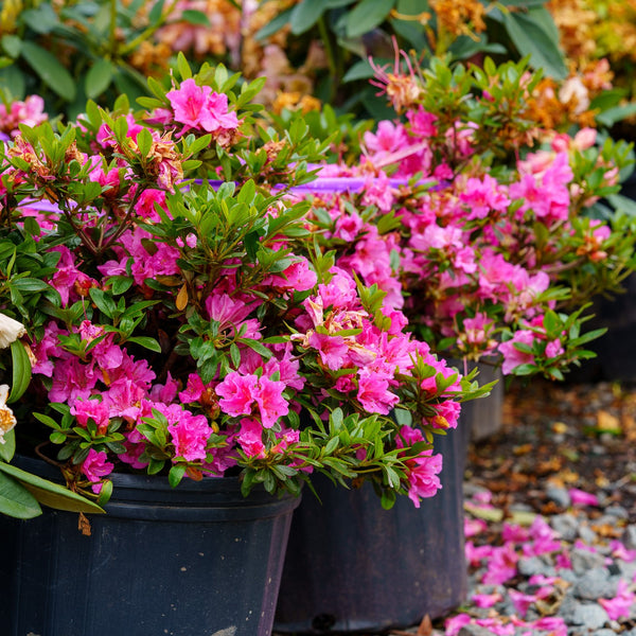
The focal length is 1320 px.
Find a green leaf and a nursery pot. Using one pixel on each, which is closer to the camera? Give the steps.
Green leaf: pixel (535, 43), depth ≈ 172.1 cm
Nursery pot: pixel (376, 555), depth ≈ 144.2 cm
Compare the depths: 144.2 < 172.1
Closer: nursery pot
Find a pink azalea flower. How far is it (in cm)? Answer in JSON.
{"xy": [201, 107], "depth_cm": 117.3}
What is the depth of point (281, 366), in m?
1.134
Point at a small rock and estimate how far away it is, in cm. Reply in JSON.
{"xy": [596, 585], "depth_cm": 158.7}
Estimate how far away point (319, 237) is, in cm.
127.2
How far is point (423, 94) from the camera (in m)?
1.377
